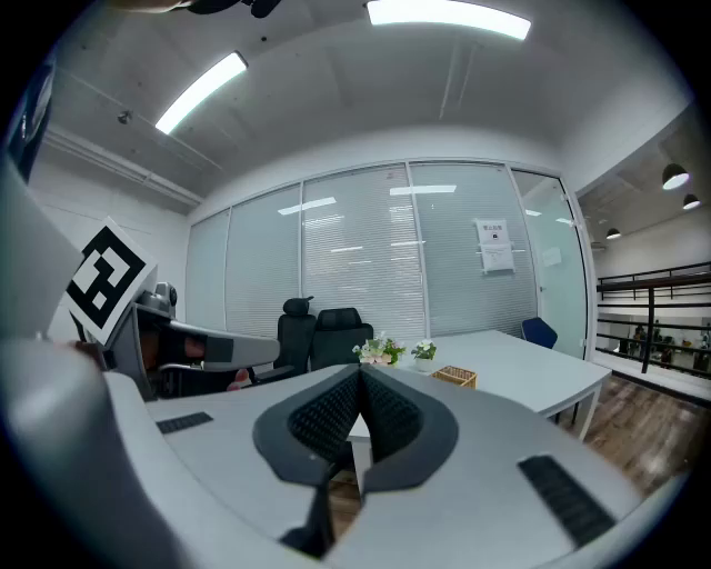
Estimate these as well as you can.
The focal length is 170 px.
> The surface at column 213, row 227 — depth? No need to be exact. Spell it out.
One hundred ninety centimetres
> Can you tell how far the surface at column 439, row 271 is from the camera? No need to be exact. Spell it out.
One hundred thirty-three centimetres
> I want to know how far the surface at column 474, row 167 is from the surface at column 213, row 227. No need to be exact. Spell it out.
Three hundred thirty-six centimetres
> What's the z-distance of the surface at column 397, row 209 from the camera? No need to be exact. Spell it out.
One hundred forty-three centimetres
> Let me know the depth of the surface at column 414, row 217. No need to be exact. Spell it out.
One hundred thirty-nine centimetres
